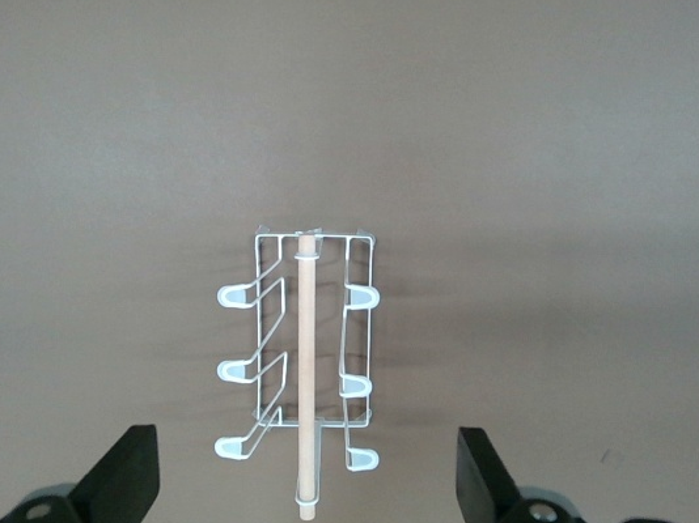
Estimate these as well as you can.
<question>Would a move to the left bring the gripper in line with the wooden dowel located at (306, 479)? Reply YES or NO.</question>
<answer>YES.</answer>
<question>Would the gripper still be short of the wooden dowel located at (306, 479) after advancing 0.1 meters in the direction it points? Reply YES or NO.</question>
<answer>YES.</answer>
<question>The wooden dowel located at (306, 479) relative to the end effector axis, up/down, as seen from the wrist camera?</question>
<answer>Down 0.143 meters.</answer>
